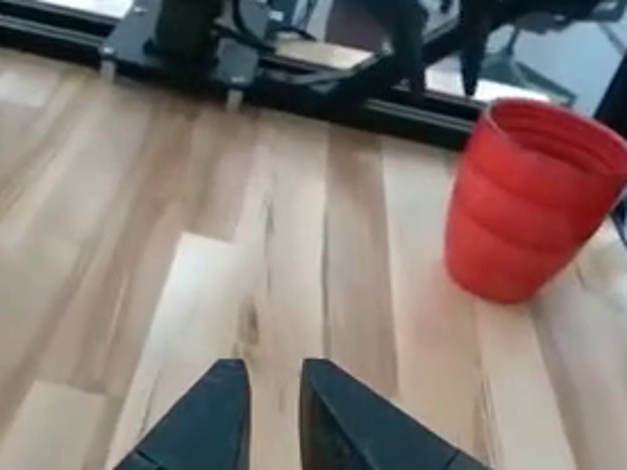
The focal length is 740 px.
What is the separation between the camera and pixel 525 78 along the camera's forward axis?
3104mm

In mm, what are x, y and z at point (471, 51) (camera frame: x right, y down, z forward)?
(86, -103, 431)

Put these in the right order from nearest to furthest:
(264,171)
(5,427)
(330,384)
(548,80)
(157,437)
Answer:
(157,437)
(330,384)
(5,427)
(264,171)
(548,80)

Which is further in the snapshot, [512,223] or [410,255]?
[410,255]

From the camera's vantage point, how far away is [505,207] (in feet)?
1.419

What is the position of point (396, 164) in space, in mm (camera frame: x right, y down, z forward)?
(63, -55, 597)

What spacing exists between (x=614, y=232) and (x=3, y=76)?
1.604 ft

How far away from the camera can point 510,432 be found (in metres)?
0.384

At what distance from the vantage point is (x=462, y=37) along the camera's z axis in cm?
42.9

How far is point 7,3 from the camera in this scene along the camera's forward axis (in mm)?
633

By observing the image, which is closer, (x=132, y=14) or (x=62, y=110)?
(x=62, y=110)

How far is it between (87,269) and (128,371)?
3.17 inches

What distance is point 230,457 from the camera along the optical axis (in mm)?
72

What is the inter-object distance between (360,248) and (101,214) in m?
0.168

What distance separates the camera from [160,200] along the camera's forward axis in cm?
47.2

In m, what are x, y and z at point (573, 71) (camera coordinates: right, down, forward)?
(1.077, -0.684, 3.290)

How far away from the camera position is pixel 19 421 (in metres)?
0.306

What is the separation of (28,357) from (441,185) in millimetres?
358

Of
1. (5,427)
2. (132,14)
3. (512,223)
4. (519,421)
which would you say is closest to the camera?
(5,427)

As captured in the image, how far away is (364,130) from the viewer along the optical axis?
63.5cm

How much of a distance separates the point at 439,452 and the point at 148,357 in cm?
29.9

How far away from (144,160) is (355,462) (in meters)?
0.454

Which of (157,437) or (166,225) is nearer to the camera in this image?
(157,437)
